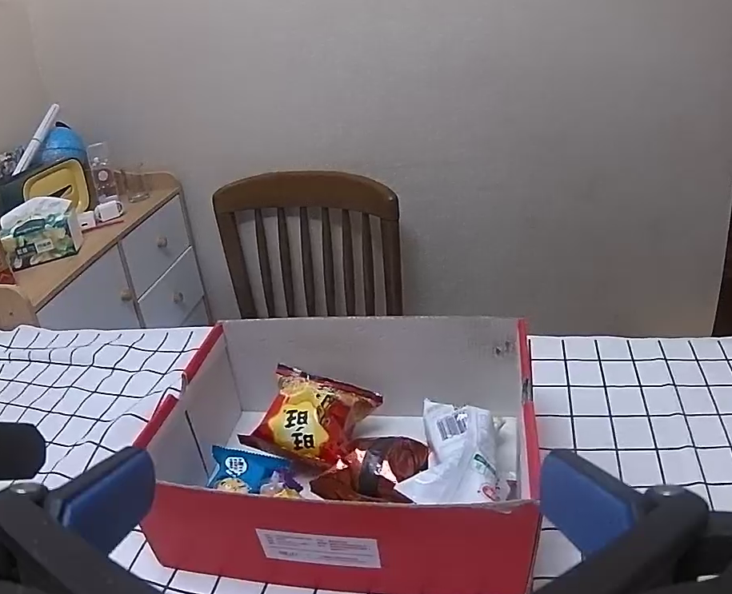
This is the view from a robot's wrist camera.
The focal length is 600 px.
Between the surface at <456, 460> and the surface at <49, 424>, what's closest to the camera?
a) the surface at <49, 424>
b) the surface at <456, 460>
b) the surface at <456, 460>

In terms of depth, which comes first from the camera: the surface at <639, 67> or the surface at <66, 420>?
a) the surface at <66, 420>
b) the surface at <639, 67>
a) the surface at <66, 420>

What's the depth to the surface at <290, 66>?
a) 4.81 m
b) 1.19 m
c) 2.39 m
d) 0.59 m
b) 1.19 m

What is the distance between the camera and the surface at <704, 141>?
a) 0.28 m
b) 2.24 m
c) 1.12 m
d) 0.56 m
c) 1.12 m

